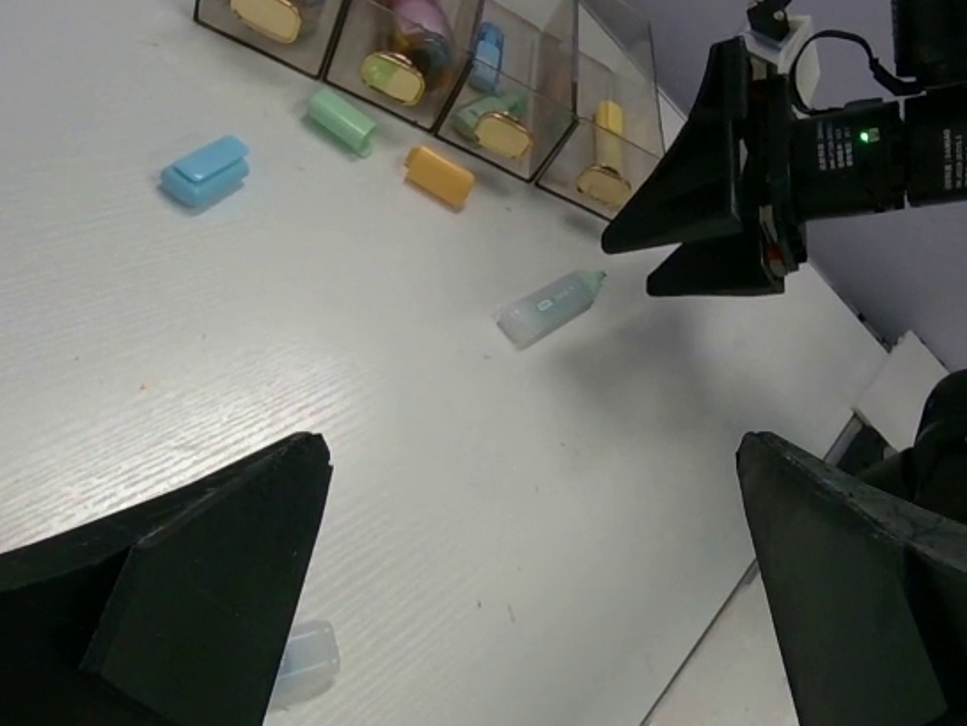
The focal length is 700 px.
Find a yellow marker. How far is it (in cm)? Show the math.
Pixel: (437, 174)
Edges: (407, 159), (468, 192)
Apparent size = √((468 - 407)² + (192 - 159)²) = 69 px
Real size ≈ 4.2 cm
Distance = focal length × real size / apparent size = 700 × 4.2 / 69 = 42.6 cm
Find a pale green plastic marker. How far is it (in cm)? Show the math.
Pixel: (330, 110)
Edges: (311, 97), (370, 141)
Apparent size = √((370 - 311)² + (141 - 97)²) = 74 px
Real size ≈ 4.2 cm
Distance = focal length × real size / apparent size = 700 × 4.2 / 74 = 39.7 cm
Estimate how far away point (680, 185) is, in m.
0.36
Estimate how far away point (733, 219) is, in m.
0.34
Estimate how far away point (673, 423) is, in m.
0.45
